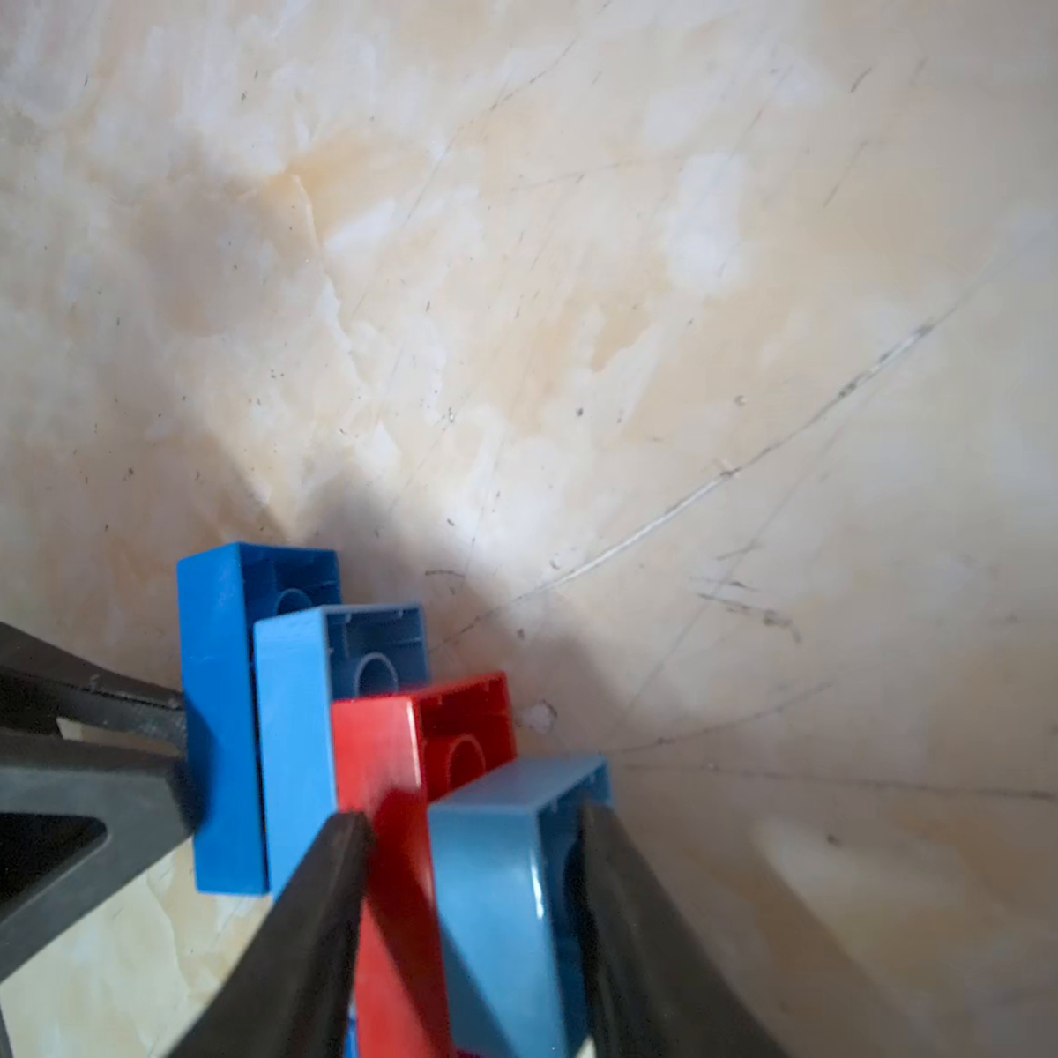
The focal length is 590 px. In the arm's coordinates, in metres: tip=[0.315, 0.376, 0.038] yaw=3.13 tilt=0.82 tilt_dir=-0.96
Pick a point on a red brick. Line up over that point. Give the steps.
Red brick: pixel (387, 762)
Where the gripper would land: (465, 858)
Error right in the picture ≈ -0.010 m
Error up in the picture ≈ 0.015 m
Picture right, in the arm's axes = (cos(yaw), sin(yaw)) = (cos(3.13), sin(3.13)) = (-1.000, 0.012)
Picture up, in the arm's axes = (-sin(yaw), cos(yaw)) = (-0.012, -1.000)
Move = error right × picture right + error up × picture up = -0.010 × (-1.000, 0.012) + 0.015 × (-0.012, -1.000) = (0.010, -0.015) m
Target = tip + move = (0.315, 0.376) + (0.010, -0.015) = (0.325, 0.361) m
Length of the move = √(0.010² + (-0.015)²) = 0.018 m
Already lined up (within 0.02 m)? 0.018 < 0.02, so yes
